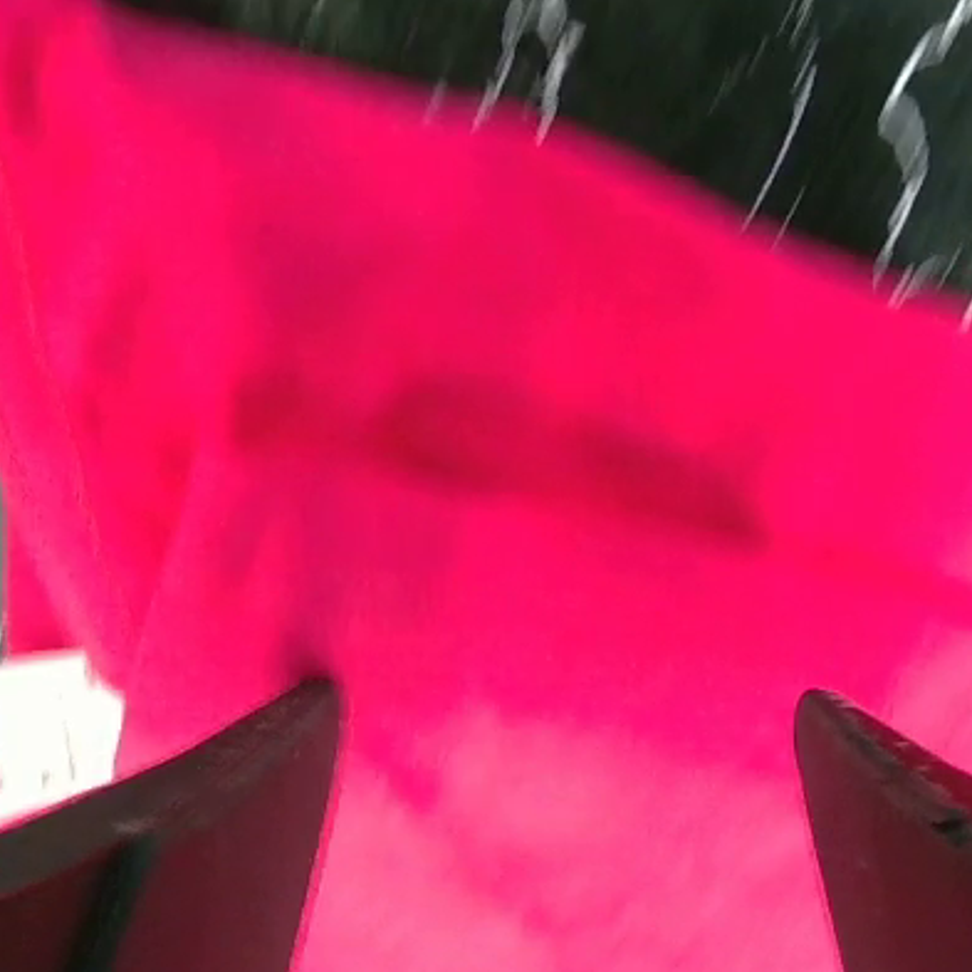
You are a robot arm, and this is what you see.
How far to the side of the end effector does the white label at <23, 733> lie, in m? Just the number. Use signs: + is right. -0.087
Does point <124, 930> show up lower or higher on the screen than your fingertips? lower
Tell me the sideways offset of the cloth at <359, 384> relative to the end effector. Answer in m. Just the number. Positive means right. -0.028
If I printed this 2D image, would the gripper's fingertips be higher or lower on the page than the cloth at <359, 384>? lower
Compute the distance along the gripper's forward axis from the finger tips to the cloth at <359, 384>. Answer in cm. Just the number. 2.4
